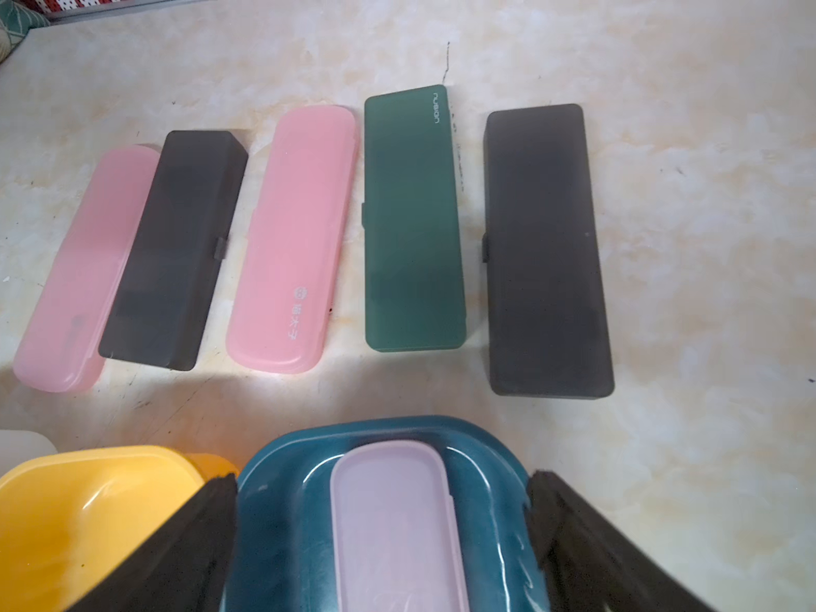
[request] Between the black case at pixel [176, 252] and the blue tub at pixel [287, 511], how far is it? [centimetres] Reply in plain English.
[reply] The distance separating the blue tub and the black case at pixel [176, 252] is roughly 21.5 cm.
[request] Would the dark green case at pixel [411, 221] go between two walls 3 cm apart?
[reply] no
[request] How long is the black case at pixel [176, 252] from one end to the other? [centimetres] Reply in plain English.
[reply] At full length, the black case at pixel [176, 252] measures close to 20.4 cm.
[request] how wide would u say the black case at pixel [176, 252] is
[centimetres] Reply in plain English.
[reply] Edge to edge, the black case at pixel [176, 252] spans 8.1 cm.
[request] Depth of the pink case at pixel [88, 270] from the viewer? [centimetres] Reply in plain English.
[reply] In this image, the depth of the pink case at pixel [88, 270] is roughly 32.2 cm.
[request] What's the range from the camera to the dark green case at pixel [411, 221]? [centimetres] Reply in plain English.
[reply] Along the camera's viewing axis, the dark green case at pixel [411, 221] is 26.7 cm out.
